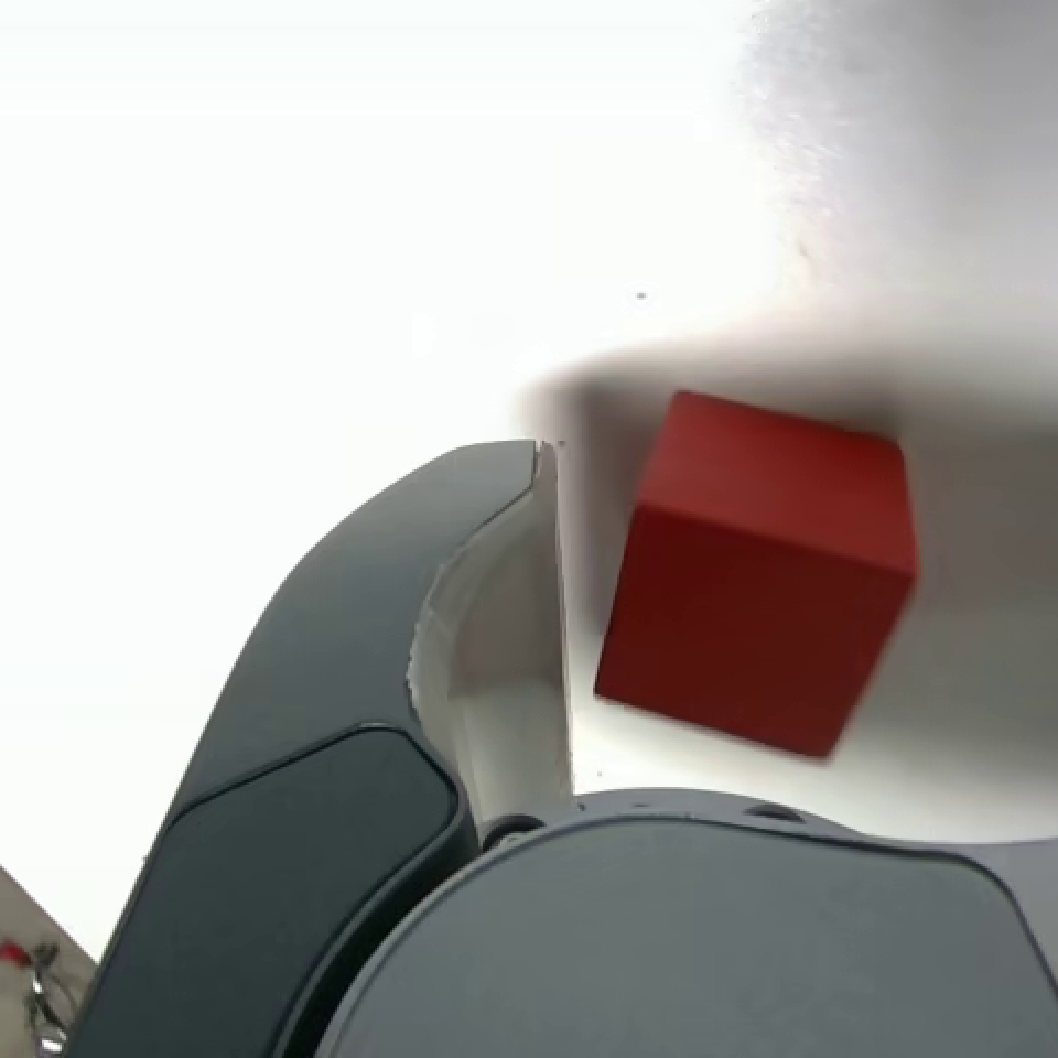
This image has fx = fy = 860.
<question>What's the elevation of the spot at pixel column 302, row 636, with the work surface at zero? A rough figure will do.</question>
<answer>3 inches</answer>
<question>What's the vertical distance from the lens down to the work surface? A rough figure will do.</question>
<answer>6 inches</answer>
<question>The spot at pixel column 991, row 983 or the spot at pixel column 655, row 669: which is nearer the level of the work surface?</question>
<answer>the spot at pixel column 655, row 669</answer>
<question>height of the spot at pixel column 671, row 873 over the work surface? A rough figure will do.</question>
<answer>4 inches</answer>
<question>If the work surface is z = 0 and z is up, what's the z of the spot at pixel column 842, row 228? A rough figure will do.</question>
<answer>0 inches</answer>
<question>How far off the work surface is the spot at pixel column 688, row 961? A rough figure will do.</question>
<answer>4 inches</answer>
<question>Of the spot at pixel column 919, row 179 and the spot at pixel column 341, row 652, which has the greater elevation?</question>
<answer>the spot at pixel column 341, row 652</answer>
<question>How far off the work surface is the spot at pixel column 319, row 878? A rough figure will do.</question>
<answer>4 inches</answer>
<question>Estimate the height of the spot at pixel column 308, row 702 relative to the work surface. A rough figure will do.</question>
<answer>4 inches</answer>
